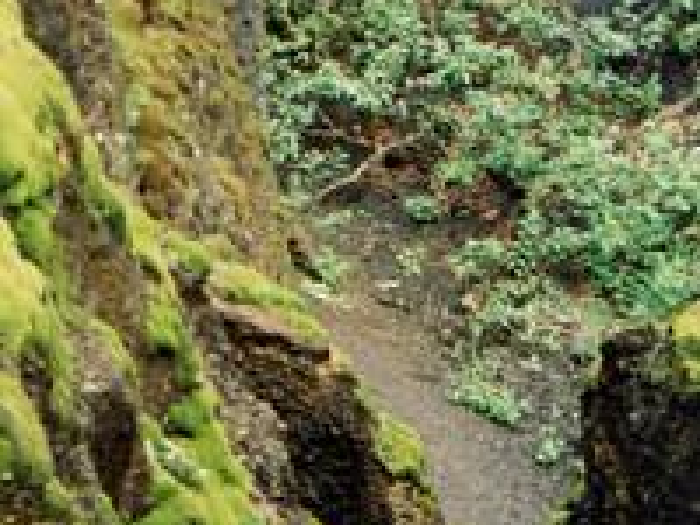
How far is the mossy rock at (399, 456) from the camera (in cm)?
1180.5
